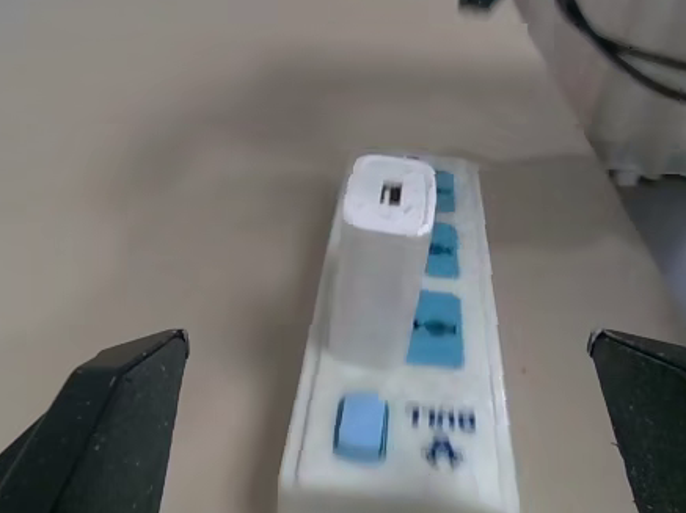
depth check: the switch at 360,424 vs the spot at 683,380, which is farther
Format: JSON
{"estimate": "switch at 360,424"}

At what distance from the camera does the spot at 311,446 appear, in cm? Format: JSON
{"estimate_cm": 14.8}

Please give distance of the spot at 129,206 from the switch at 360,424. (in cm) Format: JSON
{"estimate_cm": 17.0}

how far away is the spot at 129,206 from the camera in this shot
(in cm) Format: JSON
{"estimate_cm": 27.4}

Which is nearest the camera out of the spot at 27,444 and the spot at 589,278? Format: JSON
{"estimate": "spot at 27,444"}

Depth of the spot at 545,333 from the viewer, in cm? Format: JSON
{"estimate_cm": 22.5}

